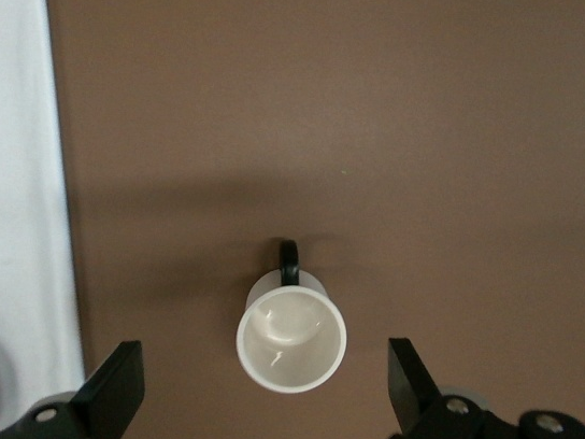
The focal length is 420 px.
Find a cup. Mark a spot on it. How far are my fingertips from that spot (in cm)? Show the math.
Where the fingertips would meet: at (265, 346), depth ~ 16.4 cm
Cup: at (291, 339), depth ~ 43.4 cm
Ahead = object depth - fingertip depth = 43.4 - 16.4 = 27.0 cm
Right of the fingertips ~ 1.0 cm
Down from the fingertips ~ 9.1 cm
Total distance = sqrt(ahead**2 + right**2 + down**2) = sqrt(27.0**2 + 1.0**2 + 9.1**2) = 28.5 cm
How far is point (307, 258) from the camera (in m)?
0.443
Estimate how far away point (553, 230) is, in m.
0.449
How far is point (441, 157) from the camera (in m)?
0.440
